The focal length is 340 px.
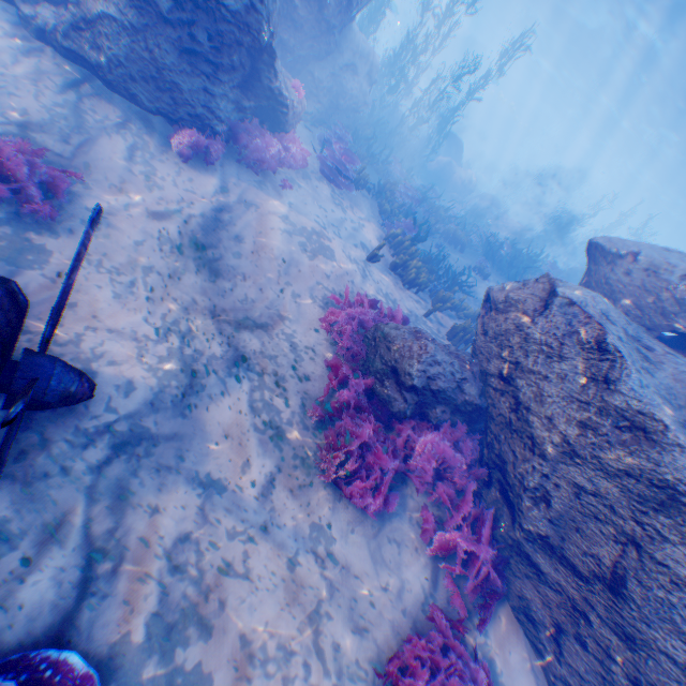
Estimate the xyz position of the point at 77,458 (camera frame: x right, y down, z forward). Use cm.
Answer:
(-272, 118, 352)

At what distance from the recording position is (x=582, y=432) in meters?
4.36

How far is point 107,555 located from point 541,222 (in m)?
48.1

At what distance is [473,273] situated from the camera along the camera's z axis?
13.8 meters

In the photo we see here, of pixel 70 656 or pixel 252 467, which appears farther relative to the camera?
pixel 252 467

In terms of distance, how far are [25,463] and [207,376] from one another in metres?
2.09

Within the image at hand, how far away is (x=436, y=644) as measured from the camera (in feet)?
12.9

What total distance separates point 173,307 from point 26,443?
2.52 meters

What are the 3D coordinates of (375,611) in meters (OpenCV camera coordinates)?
(0.40, 3.28, 4.19)

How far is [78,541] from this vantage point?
312 cm

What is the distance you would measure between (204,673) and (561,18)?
42179 millimetres

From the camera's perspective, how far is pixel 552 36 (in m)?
31.7

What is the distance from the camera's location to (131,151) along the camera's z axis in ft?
21.4

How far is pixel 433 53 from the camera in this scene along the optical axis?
1786 centimetres

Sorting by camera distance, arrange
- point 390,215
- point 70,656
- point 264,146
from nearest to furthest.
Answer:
point 70,656
point 264,146
point 390,215

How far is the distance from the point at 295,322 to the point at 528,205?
44.3 metres

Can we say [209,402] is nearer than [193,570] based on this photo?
No

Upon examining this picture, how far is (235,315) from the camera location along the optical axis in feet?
19.3

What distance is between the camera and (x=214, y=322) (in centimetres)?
557

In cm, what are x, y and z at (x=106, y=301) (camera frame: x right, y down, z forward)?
(-325, -57, 472)

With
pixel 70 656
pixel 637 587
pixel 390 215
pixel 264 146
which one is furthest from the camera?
pixel 390 215

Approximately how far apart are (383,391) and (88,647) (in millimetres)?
4444
